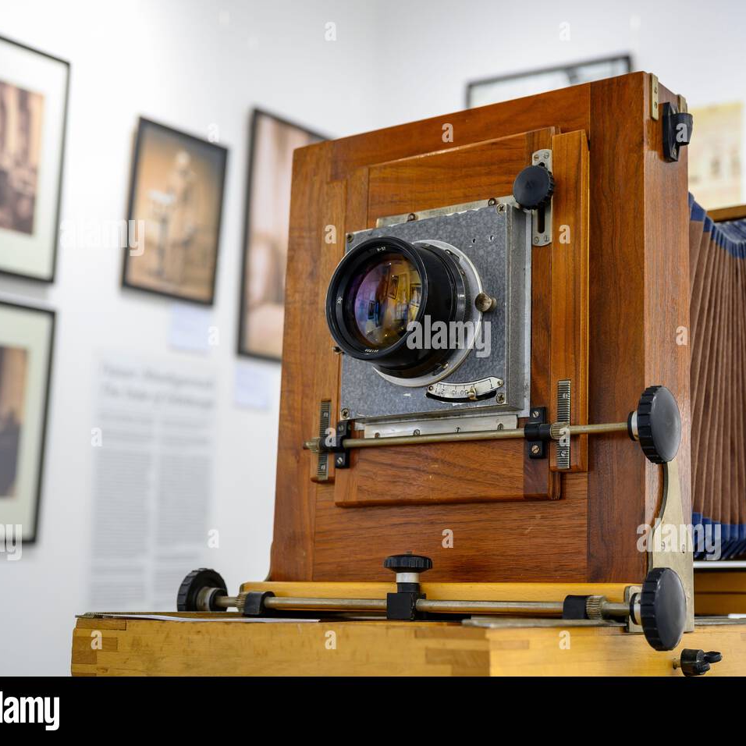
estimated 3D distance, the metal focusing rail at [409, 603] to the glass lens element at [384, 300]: 0.3 meters
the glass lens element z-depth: 1.5 meters
